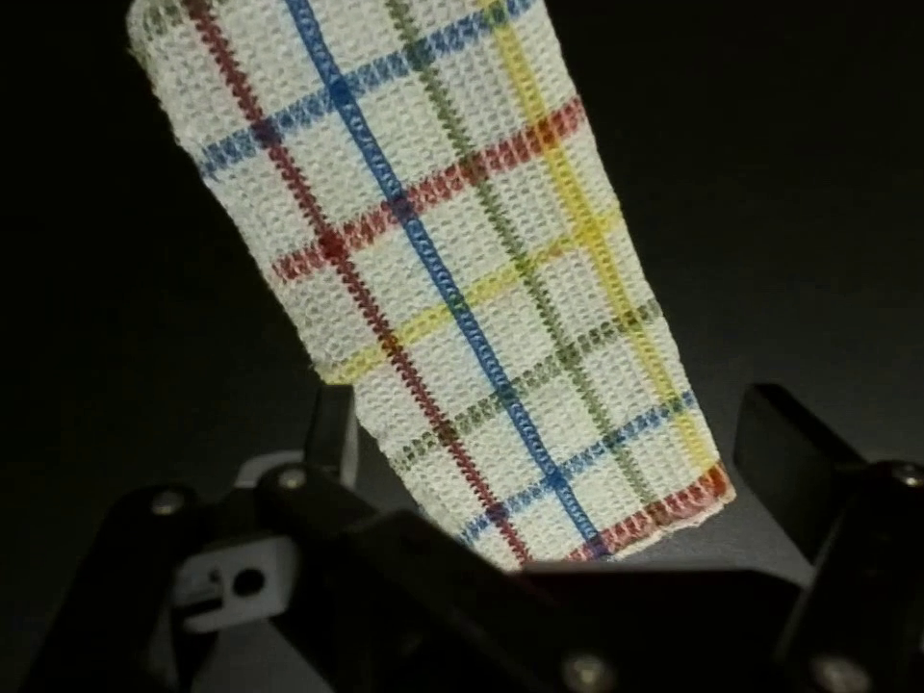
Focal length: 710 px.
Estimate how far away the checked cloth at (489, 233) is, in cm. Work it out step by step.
Actual span ≈ 12.8 cm
Endpoints: (287, 313), (610, 187)
Span in pixels = √((610 - 287)² + (313 - 187)²) = 347 px
Depth = focal length · actual span / span in pixels = 710 · 12.8 / 347 = 26.2 cm
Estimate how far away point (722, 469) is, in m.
0.30
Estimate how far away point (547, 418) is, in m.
0.29
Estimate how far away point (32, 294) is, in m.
0.24
